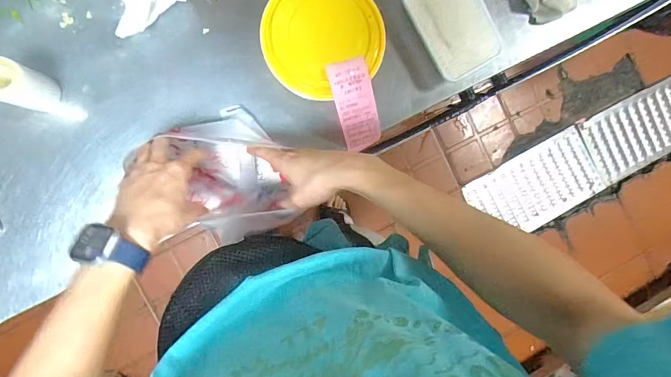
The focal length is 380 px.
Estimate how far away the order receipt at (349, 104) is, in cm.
54.5
